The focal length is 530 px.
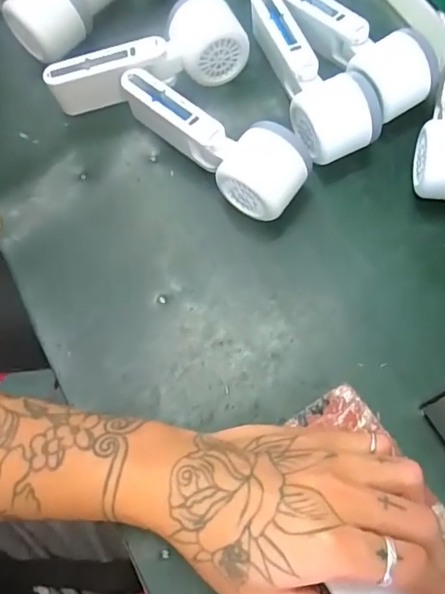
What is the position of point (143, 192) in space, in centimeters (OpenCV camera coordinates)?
(-6.6, -8.8, 44.5)

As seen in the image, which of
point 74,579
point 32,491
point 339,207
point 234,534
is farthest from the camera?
point 74,579

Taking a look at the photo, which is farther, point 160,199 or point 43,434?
point 160,199

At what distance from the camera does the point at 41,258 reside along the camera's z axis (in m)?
0.43

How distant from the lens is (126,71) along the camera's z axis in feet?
1.39

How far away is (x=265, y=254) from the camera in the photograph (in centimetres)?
41.3

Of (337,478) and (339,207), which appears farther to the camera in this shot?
(339,207)

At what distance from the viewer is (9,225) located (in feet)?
1.41

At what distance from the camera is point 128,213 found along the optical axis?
0.43m

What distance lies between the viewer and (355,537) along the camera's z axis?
243 mm

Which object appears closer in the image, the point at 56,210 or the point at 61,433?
the point at 61,433

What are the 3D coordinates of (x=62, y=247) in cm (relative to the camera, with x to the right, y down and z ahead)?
(-12.7, -3.9, 42.7)

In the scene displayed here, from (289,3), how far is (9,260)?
0.32m

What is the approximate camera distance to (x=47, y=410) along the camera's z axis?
312 mm

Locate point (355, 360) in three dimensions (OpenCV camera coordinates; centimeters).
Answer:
(9.6, 4.6, 37.3)

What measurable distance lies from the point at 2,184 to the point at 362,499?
367mm

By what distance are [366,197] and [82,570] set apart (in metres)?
0.41

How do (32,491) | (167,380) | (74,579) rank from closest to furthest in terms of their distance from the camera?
(32,491) → (167,380) → (74,579)

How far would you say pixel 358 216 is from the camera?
0.42 m

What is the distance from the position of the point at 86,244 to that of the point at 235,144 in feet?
0.47

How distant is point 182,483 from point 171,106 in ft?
0.92

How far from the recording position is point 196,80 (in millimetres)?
457

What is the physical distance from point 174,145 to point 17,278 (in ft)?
0.54
